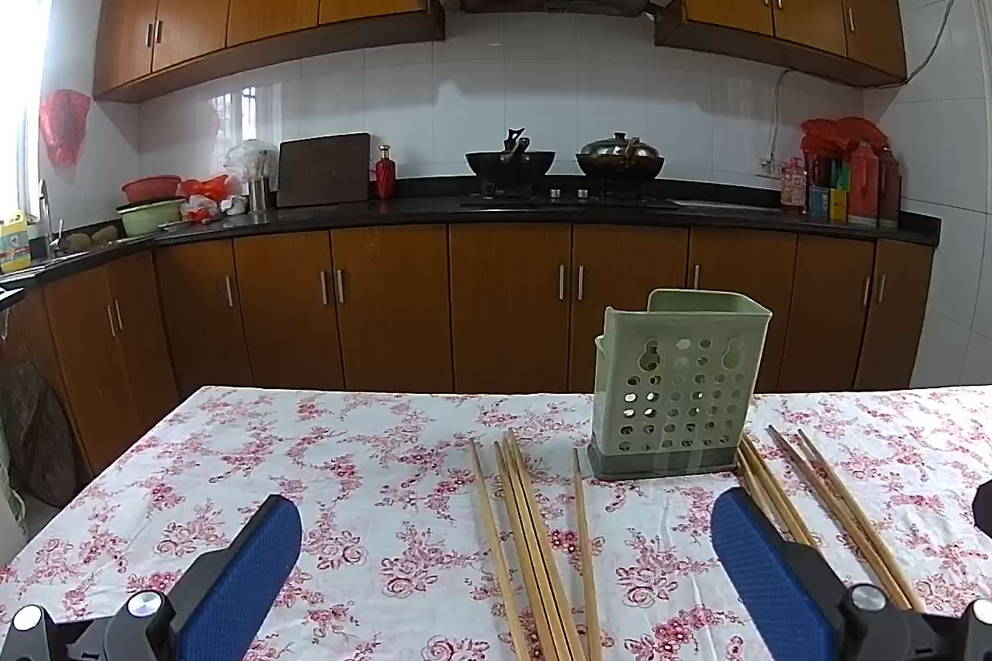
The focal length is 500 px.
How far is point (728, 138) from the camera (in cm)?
177.7
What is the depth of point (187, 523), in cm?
29.3
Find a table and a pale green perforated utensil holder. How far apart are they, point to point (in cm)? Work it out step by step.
Table: at (350, 473), depth ≈ 37.8 cm
Pale green perforated utensil holder: at (674, 387), depth ≈ 34.6 cm
Difference across the image ≈ 25.9 cm
Depth difference = 37.8 - 34.6 = 3.2 cm
Straight-line distance = √(difference across the image² + depth difference²) = √(25.9² + 3.2²) = 26.1 cm
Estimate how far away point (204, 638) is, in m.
0.063
